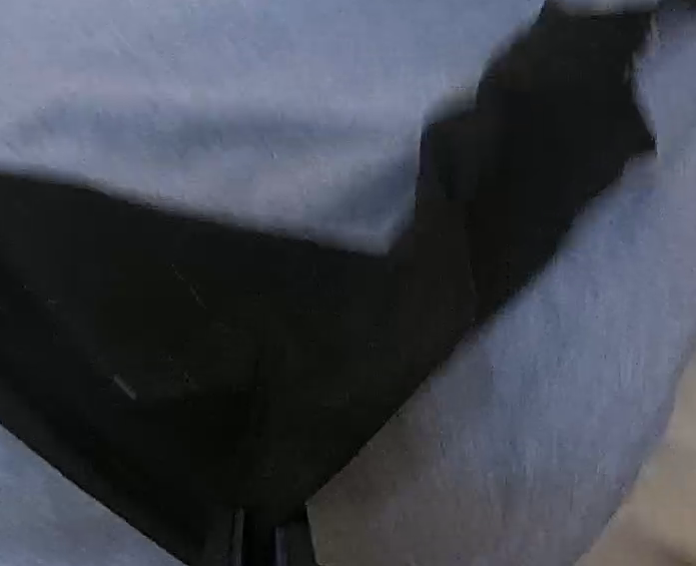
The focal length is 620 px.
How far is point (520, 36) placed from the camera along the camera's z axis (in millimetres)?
204

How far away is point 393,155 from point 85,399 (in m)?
0.11

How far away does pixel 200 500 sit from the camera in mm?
124

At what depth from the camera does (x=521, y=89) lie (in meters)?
0.18

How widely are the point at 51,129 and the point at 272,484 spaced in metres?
0.12

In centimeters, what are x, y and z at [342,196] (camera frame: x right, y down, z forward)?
(-0.1, -2.5, 17.8)

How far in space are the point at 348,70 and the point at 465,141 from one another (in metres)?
0.05

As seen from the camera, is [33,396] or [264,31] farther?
[264,31]

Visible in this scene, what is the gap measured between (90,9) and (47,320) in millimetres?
113

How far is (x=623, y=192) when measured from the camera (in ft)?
0.66

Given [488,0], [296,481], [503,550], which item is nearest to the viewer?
[296,481]

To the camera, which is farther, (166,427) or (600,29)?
(600,29)

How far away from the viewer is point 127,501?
0.12m

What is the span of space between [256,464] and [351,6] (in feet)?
0.50

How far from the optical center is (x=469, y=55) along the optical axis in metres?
0.20

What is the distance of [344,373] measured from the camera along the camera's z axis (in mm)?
144

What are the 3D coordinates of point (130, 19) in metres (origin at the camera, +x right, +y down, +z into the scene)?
(-0.068, -0.089, 0.183)

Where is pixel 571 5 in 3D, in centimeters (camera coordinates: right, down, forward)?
(9.1, -11.1, 21.7)

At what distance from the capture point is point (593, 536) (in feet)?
0.57

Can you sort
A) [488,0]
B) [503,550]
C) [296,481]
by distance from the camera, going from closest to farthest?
[296,481]
[503,550]
[488,0]

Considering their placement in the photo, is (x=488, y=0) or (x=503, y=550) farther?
(x=488, y=0)

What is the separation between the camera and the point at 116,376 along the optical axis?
0.14 m

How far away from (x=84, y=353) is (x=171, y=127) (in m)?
0.07
